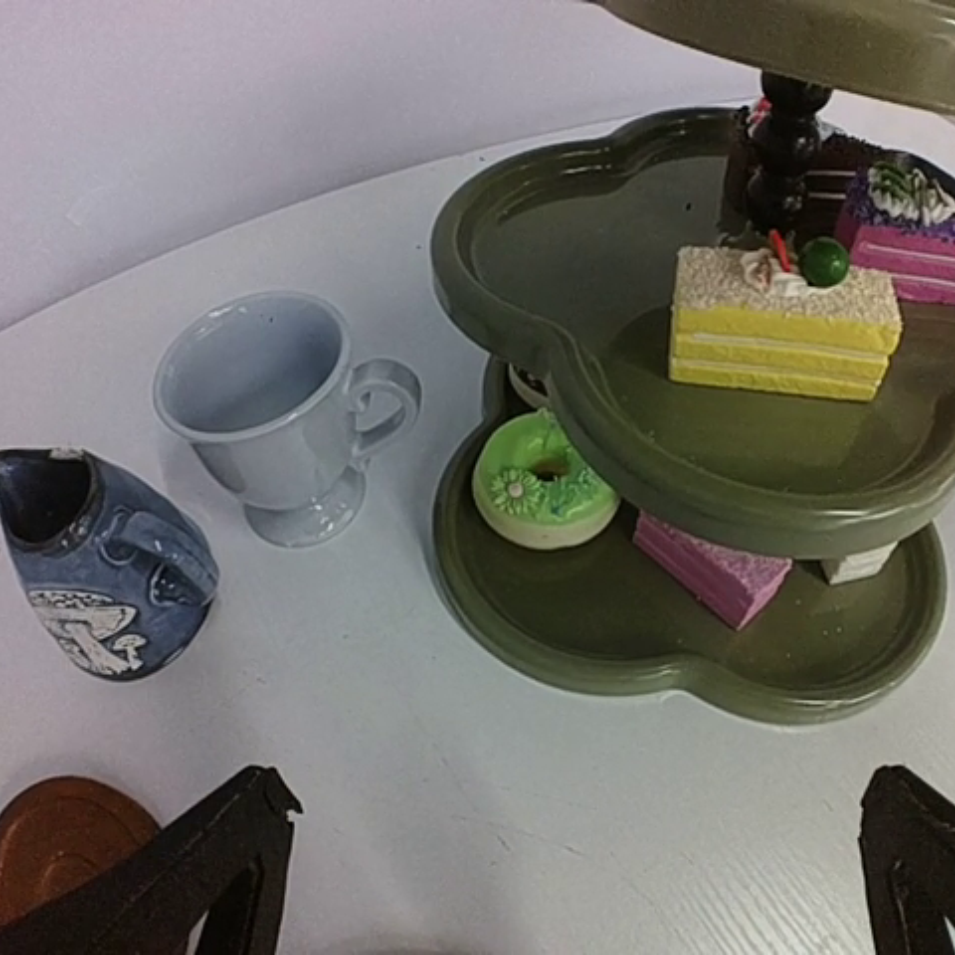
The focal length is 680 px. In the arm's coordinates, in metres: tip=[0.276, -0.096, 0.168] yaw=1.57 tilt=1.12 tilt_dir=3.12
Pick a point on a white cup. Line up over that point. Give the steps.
White cup: pixel (261, 388)
Where the gripper would land: (553, 883)
Error right in the picture ≈ -0.145 m
Error up in the picture ≈ 0.196 m
Picture right, in the arm's axes = (cos(yaw), sin(yaw)) = (cos(1.57), sin(1.57)) = (0.001, 1.000)
Picture up, in the arm's axes = (-sin(yaw), cos(yaw)) = (-1.000, 0.001)
Move = error right × picture right + error up × picture up = -0.145 × (0.001, 1.000) + 0.196 × (-1.000, 0.001) = (-0.196, -0.145) m
Goal = tip + move = (0.276, -0.096) + (-0.196, -0.145) = (0.080, -0.241) m
Distance to move = √((-0.196)² + (-0.145)²) = 0.244 m
Lined up before moving (within 0.02 m)? 0.244 ≥ 0.02, so no
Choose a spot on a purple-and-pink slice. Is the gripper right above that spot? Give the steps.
Purple-and-pink slice: pixel (902, 227)
Where the gripper would land: (553, 883)
Error right in the picture ≈ 0.113 m
Error up in the picture ≈ 0.180 m
Picture right, in the arm's axes = (cos(yaw), sin(yaw)) = (cos(1.57), sin(1.57)) = (0.001, 1.000)
Picture up, in the arm's axes = (-sin(yaw), cos(yaw)) = (-1.000, 0.001)
Move = error right × picture right + error up × picture up = 0.113 × (0.001, 1.000) + 0.180 × (-1.000, 0.001) = (-0.180, 0.113) m
Goal = tip + move = (0.276, -0.096) + (-0.180, 0.113) = (0.096, 0.017) m
Distance to move = √((-0.180)² + 0.113²) = 0.213 m
Lined up (within 0.02 m)? 0.213 ≥ 0.02, so no
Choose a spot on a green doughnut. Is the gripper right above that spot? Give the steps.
Green doughnut: pixel (544, 498)
Where the gripper would land: (553, 883)
Error right in the picture ≈ -0.008 m
Error up in the picture ≈ 0.156 m
Picture right, in the arm's axes = (cos(yaw), sin(yaw)) = (cos(1.57), sin(1.57)) = (0.001, 1.000)
Picture up, in the arm's axes = (-sin(yaw), cos(yaw)) = (-1.000, 0.001)
Move = error right × picture right + error up × picture up = -0.008 × (0.001, 1.000) + 0.156 × (-1.000, 0.001) = (-0.156, -0.008) m
Goal = tip + move = (0.276, -0.096) + (-0.156, -0.008) = (0.120, -0.104) m
Distance to move = √((-0.156)² + (-0.008)²) = 0.156 m
Lined up (within 0.02 m)? 0.156 ≥ 0.02, so no
